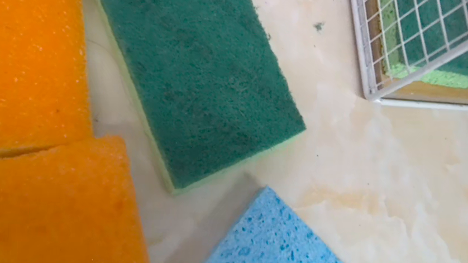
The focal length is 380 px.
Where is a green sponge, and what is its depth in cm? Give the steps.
Pixel: (218, 105)
Opposite edges: (123, 66), (256, 15)
Size in the image = sqrt((256 - 123)^2 + (66 - 15)^2) = 142 px
Physical size: about 7.0 cm
Depth = focal length * physical size / size in the image = 380 * 7.0 / 142 = 18.7 cm
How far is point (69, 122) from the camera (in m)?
0.15
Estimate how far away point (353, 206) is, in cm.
20.7
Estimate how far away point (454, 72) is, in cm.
21.6
